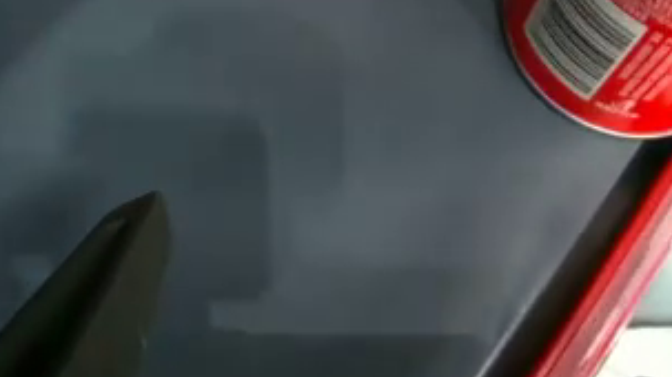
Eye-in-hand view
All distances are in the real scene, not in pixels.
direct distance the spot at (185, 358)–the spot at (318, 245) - 41 mm
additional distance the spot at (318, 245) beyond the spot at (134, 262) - 66 mm
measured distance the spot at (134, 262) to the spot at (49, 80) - 97 mm
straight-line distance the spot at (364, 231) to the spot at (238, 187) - 33 mm
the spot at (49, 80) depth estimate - 192 mm
